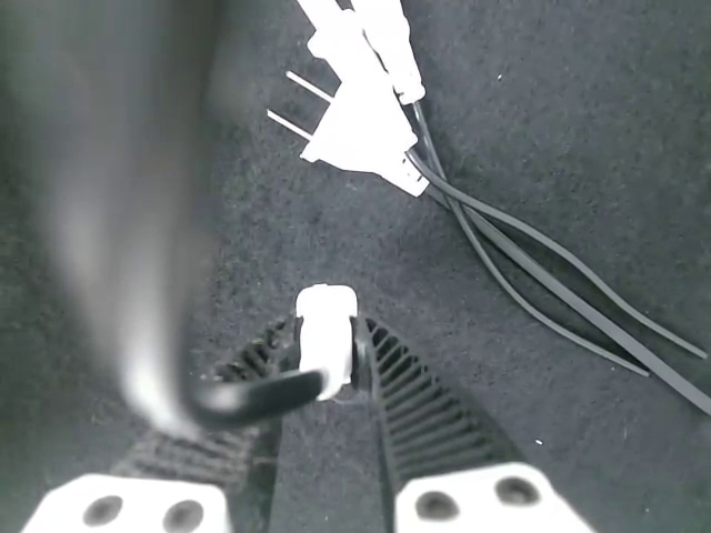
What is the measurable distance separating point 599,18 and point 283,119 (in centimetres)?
9.8

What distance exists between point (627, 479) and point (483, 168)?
13.3 centimetres

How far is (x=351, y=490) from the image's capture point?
0.19 m

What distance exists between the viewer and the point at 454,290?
17.2 cm

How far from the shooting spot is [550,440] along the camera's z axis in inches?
7.38

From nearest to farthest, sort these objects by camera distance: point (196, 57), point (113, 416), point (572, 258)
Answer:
point (196, 57), point (572, 258), point (113, 416)

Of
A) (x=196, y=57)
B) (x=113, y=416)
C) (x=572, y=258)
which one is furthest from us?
(x=113, y=416)

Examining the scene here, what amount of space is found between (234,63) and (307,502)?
0.16 m

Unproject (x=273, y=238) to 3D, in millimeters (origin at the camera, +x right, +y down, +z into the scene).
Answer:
(-25, -7, 167)

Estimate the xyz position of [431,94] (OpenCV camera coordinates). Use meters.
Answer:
(0.025, -0.050, 0.155)

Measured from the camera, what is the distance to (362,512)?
0.20m

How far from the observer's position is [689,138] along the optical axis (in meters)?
0.16

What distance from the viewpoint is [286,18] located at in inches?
5.85

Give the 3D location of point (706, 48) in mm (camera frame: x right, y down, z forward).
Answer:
(107, -63, 150)

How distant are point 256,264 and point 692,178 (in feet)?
0.47

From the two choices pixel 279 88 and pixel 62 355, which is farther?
pixel 62 355

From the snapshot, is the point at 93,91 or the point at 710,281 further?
the point at 710,281

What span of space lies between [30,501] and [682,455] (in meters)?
0.25

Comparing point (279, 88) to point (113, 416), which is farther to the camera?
point (113, 416)

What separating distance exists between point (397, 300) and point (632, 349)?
83mm

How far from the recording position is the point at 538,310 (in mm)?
174

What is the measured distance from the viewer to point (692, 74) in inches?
6.00

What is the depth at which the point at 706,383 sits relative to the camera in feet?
0.59
